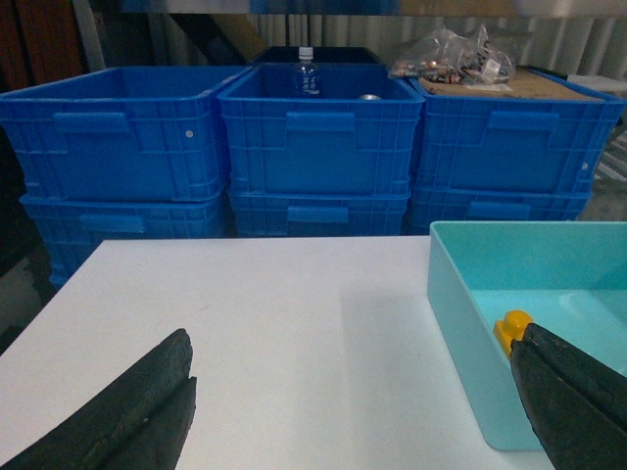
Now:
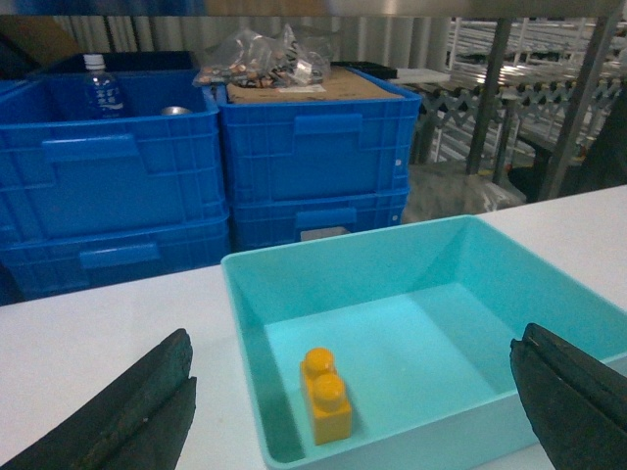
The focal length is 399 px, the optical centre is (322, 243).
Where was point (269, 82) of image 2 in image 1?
[458, 79]
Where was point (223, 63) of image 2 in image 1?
[417, 59]
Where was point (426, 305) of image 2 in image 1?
[610, 303]
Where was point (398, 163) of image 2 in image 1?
[584, 166]
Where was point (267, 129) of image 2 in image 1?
[462, 120]
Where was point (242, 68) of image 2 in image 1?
[433, 64]
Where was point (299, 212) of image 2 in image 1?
[473, 202]
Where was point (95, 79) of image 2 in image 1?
[303, 68]
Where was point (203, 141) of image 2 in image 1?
[407, 125]
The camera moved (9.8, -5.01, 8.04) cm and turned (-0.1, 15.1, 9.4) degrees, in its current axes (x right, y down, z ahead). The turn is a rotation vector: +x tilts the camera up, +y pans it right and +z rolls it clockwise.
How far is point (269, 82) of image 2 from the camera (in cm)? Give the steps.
In image 1: (458, 79)
Lens distortion: small
With the camera's turn undone = (458, 79) rotated by (0.1, -15.1, -9.4) degrees = (322, 75)
Disparity in x = 322 - 269 = 53 px
Pixels from centre = 322 - 322 = 0 px
Depth = (focal length * move right - pixels from centre * move ahead) / disparity = (399 * 9.8 - 0 * 8.04) / 53 = (3910.2 - 0) / 53 = 3910.2 / 53 = 73.8 cm
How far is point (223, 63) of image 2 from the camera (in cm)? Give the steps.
In image 1: (417, 59)
Lens distortion: small
With the camera's turn undone = (417, 59) rotated by (0.1, -15.1, -9.4) degrees = (280, 57)
Disparity in x = 280 - 223 = 57 px
Pixels from centre = 280 - 322 = -42 px
Depth = (focal length * move right - pixels from centre * move ahead) / disparity = (399 * 9.8 - (-42) * 8.04) / 57 = (3910.2 - (-337.68)) / 57 = 4247.88 / 57 = 74.5 cm
